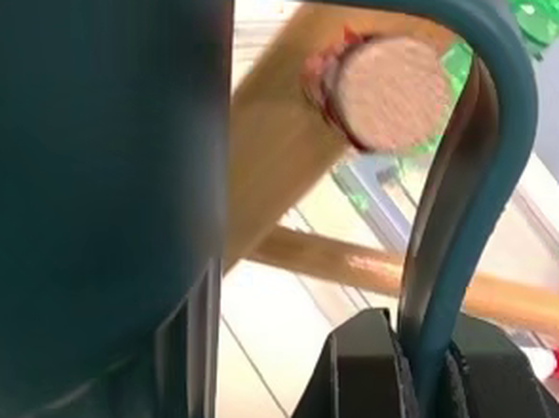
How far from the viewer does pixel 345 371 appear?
0.074 m

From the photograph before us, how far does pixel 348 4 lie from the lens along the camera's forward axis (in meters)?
0.066

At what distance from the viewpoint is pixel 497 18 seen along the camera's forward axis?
6.5 centimetres

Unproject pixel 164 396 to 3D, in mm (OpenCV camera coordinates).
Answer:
(-13, 22, 86)

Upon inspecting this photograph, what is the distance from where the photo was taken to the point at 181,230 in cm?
7.8

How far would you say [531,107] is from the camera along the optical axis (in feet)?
0.221

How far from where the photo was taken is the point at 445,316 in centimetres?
7.7

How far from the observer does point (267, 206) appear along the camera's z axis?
13.2 cm

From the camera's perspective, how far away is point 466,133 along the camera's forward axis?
76mm

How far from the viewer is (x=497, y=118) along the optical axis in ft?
0.224
